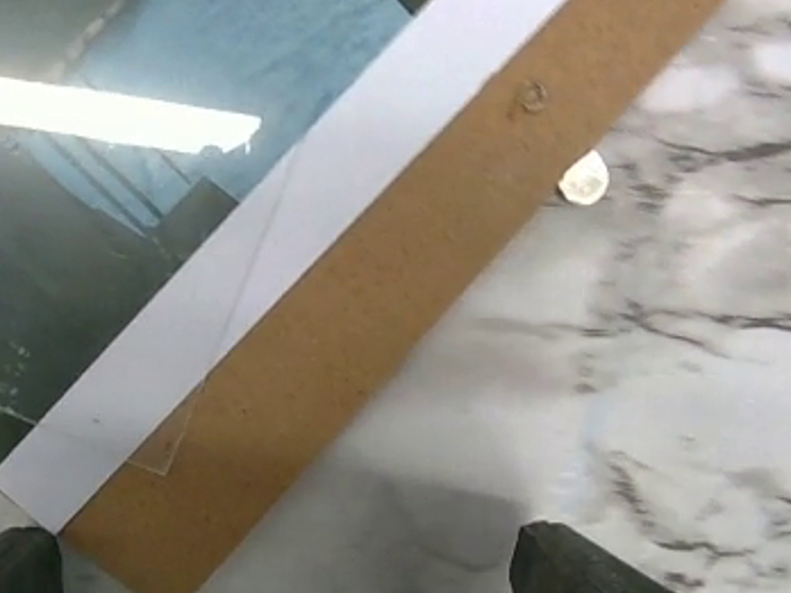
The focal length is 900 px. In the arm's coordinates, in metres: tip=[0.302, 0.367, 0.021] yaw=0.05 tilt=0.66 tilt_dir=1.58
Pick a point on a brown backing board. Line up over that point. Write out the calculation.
Brown backing board: at (280, 398)
Going straight down, the gripper lands at: (288, 538)
Gap right in the image ≈ -0.001 m
Gap up in the image ≈ 0.026 m
Image right, in the arm's axes = (cos(yaw), sin(yaw)) = (cos(0.05), sin(0.05)) = (0.999, 0.050)
Image up, in the arm's axes = (-sin(yaw), cos(yaw)) = (-0.050, 0.999)
Move = gap right · image right + gap up · image up = -0.001 · (0.999, 0.050) + 0.026 · (-0.050, 0.999) = (-0.002, 0.026) m
Target = tip + move = (0.302, 0.367) + (-0.002, 0.026) = (0.300, 0.393) m
Distance to move = √((-0.002)² + 0.026²) = 0.026 m
Lined up to begin with (within 0.02 m)? 0.026 ≥ 0.02, so no
